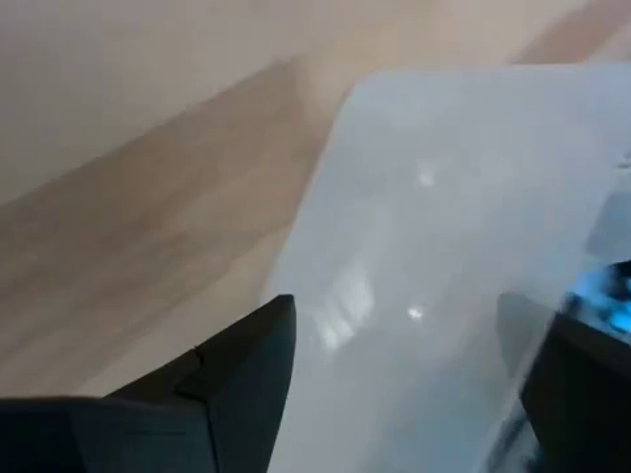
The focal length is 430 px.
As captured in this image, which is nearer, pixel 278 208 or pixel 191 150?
pixel 191 150

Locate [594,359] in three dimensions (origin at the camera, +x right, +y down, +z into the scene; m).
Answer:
(0.046, 0.020, 0.065)

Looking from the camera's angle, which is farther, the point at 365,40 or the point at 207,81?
the point at 365,40

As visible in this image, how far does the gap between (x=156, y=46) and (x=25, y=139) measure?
3.2cm

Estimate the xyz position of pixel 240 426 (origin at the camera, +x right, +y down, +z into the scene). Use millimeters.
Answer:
(-12, 31, 72)

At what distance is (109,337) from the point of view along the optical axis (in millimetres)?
114

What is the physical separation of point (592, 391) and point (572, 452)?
0.014 meters

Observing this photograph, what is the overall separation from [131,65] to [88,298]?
5.5 centimetres

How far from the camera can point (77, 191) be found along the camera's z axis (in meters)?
0.097

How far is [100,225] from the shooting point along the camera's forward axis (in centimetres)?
10.3

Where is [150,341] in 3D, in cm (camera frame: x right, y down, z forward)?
(-4.5, 2.9, 12.2)

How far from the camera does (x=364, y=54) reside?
0.136m

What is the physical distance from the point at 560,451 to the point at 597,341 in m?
0.022

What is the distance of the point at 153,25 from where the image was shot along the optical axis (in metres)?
0.095

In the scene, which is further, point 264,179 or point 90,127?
point 264,179

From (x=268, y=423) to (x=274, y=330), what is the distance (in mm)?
18

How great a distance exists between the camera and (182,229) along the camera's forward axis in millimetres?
116

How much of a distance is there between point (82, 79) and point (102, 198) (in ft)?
0.083

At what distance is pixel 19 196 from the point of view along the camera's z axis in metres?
0.091

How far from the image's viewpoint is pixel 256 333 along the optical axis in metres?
0.082

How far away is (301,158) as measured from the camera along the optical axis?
13.4cm

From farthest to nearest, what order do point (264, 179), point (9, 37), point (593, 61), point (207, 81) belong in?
point (593, 61)
point (264, 179)
point (207, 81)
point (9, 37)

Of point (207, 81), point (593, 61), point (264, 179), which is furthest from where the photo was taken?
point (593, 61)
